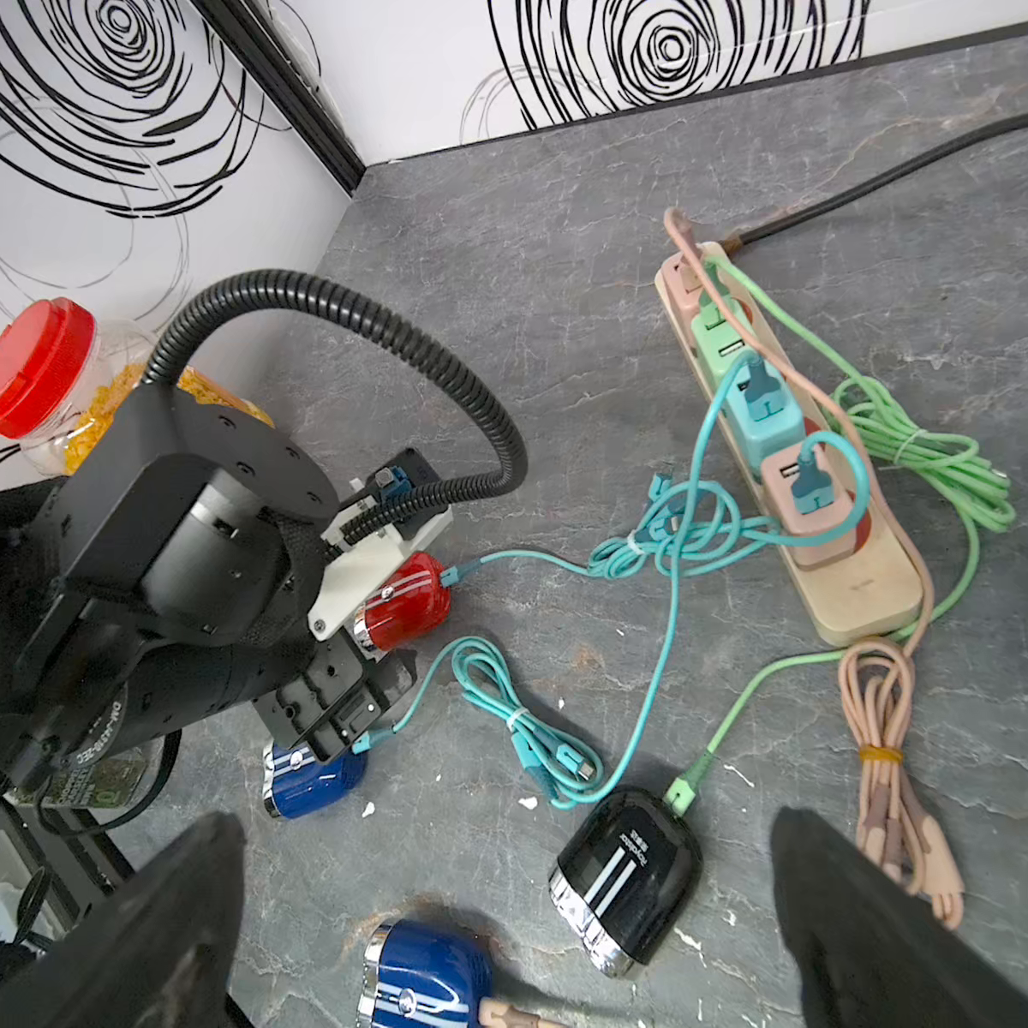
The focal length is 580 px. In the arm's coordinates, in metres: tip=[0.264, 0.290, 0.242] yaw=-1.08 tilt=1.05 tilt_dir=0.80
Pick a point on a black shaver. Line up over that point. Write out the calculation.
Black shaver: pixel (625, 877)
Going straight down, the gripper lands at: (736, 850)
Gap right in the picture ≈ -0.045 m
Gap up in the picture ≈ -0.011 m
Picture right, in the arm's axes = (cos(yaw), sin(yaw)) = (cos(-1.08), sin(-1.08)) = (0.471, -0.882)
Picture up, in the arm's axes = (-sin(yaw), cos(yaw)) = (0.882, 0.471)
Move = gap right * picture right + gap up * picture up = -0.045 * (0.471, -0.882) + (-0.011) * (0.882, 0.471) = (-0.031, 0.035) m
Target = tip + move = (0.264, 0.290) + (-0.031, 0.035) = (0.233, 0.325) m
Distance to move = sqrt((-0.031)^2 + 0.035^2) = 0.047 m
Already lined up (within 0.02 m)? 0.047 >= 0.02, so no
